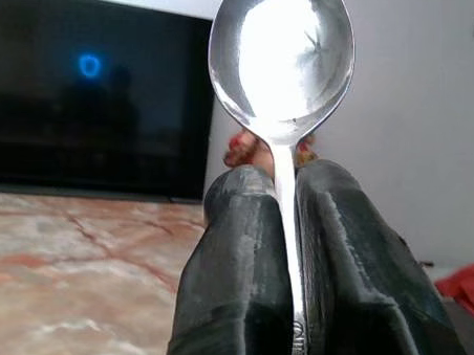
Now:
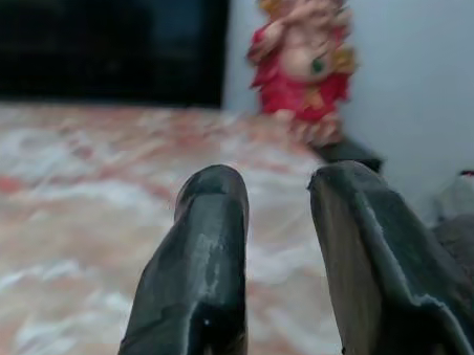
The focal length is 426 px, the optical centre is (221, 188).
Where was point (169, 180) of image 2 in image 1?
[162, 261]
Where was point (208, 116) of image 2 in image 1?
[190, 210]
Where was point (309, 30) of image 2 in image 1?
hidden
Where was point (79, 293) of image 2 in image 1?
[99, 341]
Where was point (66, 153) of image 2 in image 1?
[75, 237]
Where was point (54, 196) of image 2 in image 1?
[70, 271]
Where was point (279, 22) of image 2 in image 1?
hidden
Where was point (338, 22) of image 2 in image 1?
hidden
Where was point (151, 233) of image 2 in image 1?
[150, 300]
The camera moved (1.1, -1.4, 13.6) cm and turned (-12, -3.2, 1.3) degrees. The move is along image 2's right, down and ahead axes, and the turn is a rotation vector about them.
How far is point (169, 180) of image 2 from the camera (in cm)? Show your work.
Match in image 1: (162, 261)
Lens distortion: small
Without the rotation = (162, 261) rotated by (12, 3.2, -1.3) degrees = (187, 172)
Parallax in x = 187 - 169 = 18 px
Pixels from centre = 187 - 221 = -34 px
Depth = (focal length * move right - pixels from centre * move ahead) / parallax = (426 * 1.1 - (-34) * 13.6) / 18 = (468.6 - (-462.4)) / 18 = 931 / 18 = 51.7 cm
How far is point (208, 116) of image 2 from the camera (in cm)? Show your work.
Match in image 1: (190, 210)
Lens distortion: small
Without the rotation = (190, 210) rotated by (12, 3.2, -1.3) degrees = (213, 121)
Parallax in x = 213 - 208 = 5 px, too small to triangulate
Depth by eye: about 86.6 cm
